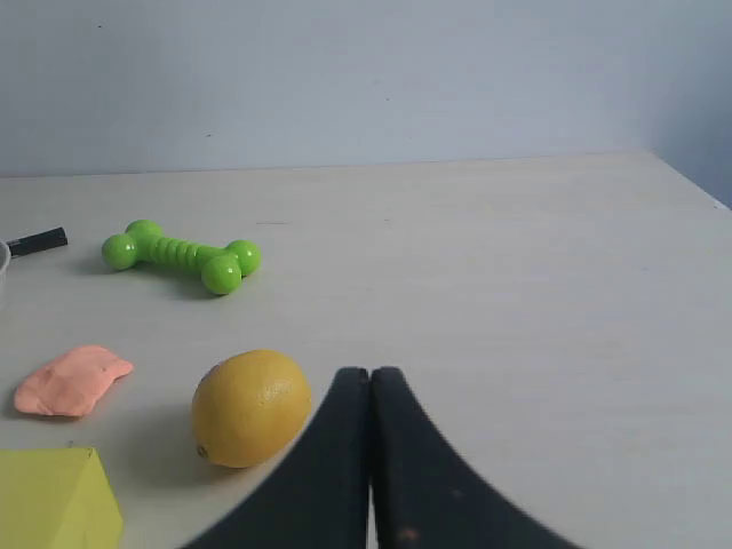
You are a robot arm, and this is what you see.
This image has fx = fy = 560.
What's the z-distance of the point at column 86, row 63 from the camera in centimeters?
Around 60.2 cm
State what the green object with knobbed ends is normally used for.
It looks like a toy bone, which is normally used for a dog to chew or play with.
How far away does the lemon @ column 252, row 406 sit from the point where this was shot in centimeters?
Around 29.2 cm
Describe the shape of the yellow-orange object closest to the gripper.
Rounded, like a slightly lumpy oval
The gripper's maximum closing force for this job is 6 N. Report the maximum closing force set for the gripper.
6 N
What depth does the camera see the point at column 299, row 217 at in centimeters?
Around 57.5 cm
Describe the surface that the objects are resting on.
The objects are resting on a plain, light-coloured tabletop.
